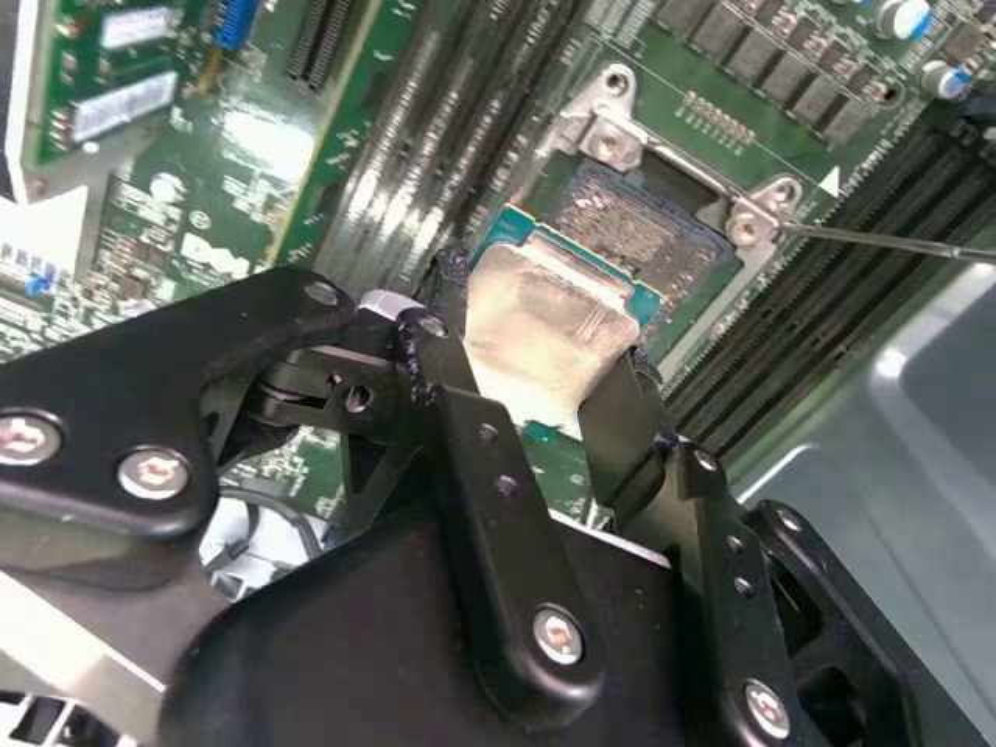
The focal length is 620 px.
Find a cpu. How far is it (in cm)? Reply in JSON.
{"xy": [547, 312], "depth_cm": 14.3}
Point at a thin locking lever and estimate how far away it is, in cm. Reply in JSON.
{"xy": [887, 238], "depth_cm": 16.5}
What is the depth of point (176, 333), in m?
0.079
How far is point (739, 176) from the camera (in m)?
0.166
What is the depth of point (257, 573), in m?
0.282
